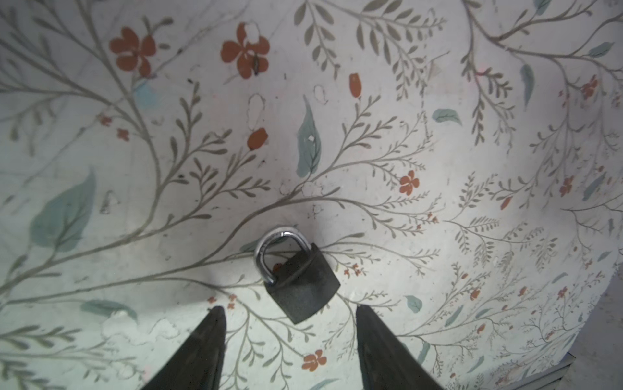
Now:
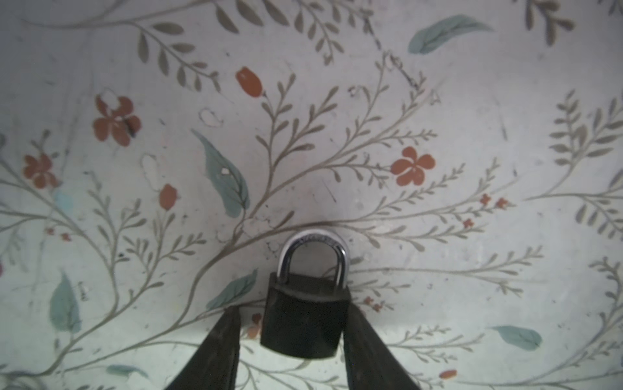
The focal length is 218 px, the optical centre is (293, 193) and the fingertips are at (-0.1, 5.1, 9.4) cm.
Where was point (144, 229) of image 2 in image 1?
[220, 159]
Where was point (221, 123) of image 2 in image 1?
[325, 102]
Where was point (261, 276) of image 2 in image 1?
[297, 231]
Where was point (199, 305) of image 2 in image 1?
[234, 245]
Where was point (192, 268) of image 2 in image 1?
[246, 210]
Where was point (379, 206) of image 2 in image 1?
[385, 201]
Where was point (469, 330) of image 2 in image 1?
[395, 296]
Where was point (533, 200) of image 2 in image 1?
[445, 222]
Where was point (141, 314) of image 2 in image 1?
[169, 243]
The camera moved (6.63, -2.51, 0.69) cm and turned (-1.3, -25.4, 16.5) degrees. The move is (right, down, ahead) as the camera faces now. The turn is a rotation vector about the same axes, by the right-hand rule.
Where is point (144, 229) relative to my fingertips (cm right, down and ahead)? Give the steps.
Same point in image 1: (220, 159)
Lens distortion: small
Without the rotation = (220, 159) rotated by (1.3, 25.4, -16.5) degrees = (311, 163)
Disparity in x = 311 - 144 = 167 px
Pixels from centre = 311 - 293 = 18 px
Depth = (focal length × move right - pixels from centre × move ahead) / disparity = (218 × 6.63 - 18 × 0.69) / 167 = (1445.34 - 12.42) / 167 = 1432.92 / 167 = 8.6 cm
Right of the camera ≈ -5.8 cm
Down from the camera ≈ 1.3 cm
Offset = (right, down, depth) - fingertips = (-5.8, 1.3, 8.6) - (-0.1, 5.1, 9.4) = (-5.7, -3.8, -0.8) cm
Is that point where the fingertips would close? no
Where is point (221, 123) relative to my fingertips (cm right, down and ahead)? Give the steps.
Same point in image 1: (325, 102)
Lens distortion: small
Without the rotation = (325, 102) rotated by (1.3, 25.4, -16.5) degrees = (402, 60)
Disparity in x = 402 - 221 = 181 px
Pixels from centre = 402 - 293 = 109 px
Depth = (focal length × move right - pixels from centre × move ahead) / disparity = (218 × 6.63 - 109 × 0.69) / 181 = (1445.34 - 75.21) / 181 = 1370.13 / 181 = 7.6 cm
Right of the camera = (x - centre x) × depth / focal length = (221 - 293) × 7.6 / 218 = -2.5 cm
Down from the camera = (y - centre y) × depth / focal length = (123 - 193) × 7.6 / 218 = -2.4 cm
Offset = (right, down, depth) - fingertips = (-2.5, -2.4, 7.6) - (-0.1, 5.1, 9.4) = (-2.4, -7.5, -1.8) cm
Is that point where the fingertips would close? no
